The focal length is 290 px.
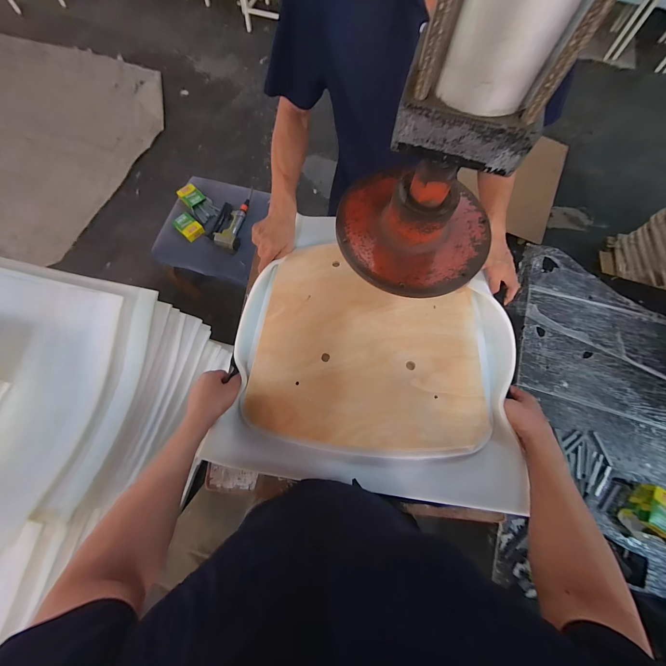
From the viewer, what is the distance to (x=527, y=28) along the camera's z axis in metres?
0.125

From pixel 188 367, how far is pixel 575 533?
3.672 ft

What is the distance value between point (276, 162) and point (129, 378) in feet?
2.232

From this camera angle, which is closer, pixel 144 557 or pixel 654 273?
pixel 144 557

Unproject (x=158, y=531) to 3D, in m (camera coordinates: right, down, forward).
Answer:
(-0.230, 0.262, 0.382)

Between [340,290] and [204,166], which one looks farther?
[204,166]

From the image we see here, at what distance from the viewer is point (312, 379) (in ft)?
1.856

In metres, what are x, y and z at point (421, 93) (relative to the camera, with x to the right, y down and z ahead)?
(0.046, -0.125, 0.151)

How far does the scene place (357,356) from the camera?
0.579 metres

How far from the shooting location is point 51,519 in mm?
642

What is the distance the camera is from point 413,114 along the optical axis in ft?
0.506

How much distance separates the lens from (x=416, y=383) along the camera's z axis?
55.9cm

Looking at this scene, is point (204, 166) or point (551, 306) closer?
point (551, 306)

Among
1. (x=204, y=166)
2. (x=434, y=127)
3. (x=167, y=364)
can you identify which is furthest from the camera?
(x=204, y=166)

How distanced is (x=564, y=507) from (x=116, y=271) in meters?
2.444

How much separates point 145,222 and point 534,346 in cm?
252.7

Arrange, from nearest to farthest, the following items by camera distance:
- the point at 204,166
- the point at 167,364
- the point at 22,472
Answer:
the point at 22,472, the point at 167,364, the point at 204,166

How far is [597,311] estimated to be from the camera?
1.060 metres

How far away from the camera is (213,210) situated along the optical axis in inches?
48.49

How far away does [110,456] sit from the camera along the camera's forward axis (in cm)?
75.7

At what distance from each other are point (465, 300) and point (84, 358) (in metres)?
0.944

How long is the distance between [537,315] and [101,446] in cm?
141.6

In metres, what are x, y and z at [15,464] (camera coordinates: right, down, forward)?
(-0.735, 0.304, 0.670)
